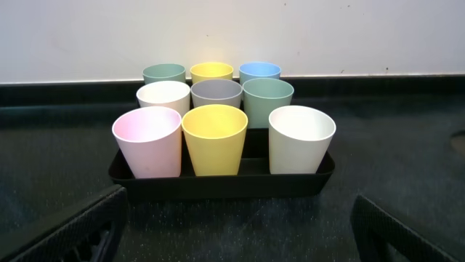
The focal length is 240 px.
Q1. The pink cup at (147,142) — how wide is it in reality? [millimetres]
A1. 67 millimetres

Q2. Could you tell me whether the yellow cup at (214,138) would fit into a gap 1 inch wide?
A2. no

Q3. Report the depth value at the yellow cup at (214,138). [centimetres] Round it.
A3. 24 centimetres

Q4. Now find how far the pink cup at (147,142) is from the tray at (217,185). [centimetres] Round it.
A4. 9 centimetres

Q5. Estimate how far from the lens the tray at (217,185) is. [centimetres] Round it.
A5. 27 centimetres

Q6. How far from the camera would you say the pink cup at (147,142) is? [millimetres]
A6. 237 millimetres

